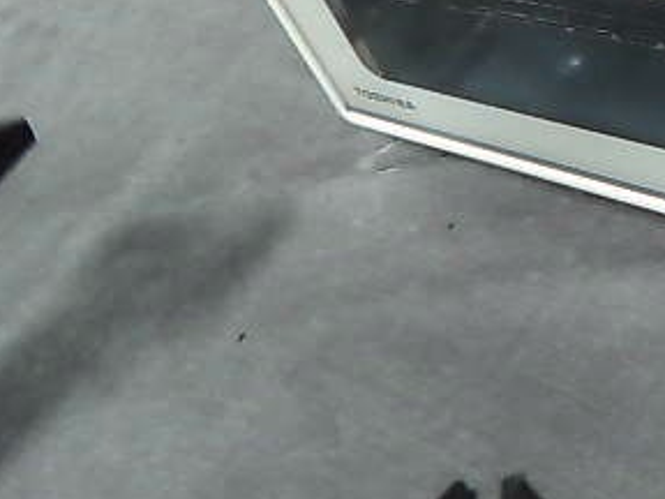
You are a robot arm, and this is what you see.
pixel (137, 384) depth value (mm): 563
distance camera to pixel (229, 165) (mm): 642
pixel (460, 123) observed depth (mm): 527
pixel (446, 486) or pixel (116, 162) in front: pixel (446, 486)
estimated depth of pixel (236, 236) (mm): 601
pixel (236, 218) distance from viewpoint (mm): 610
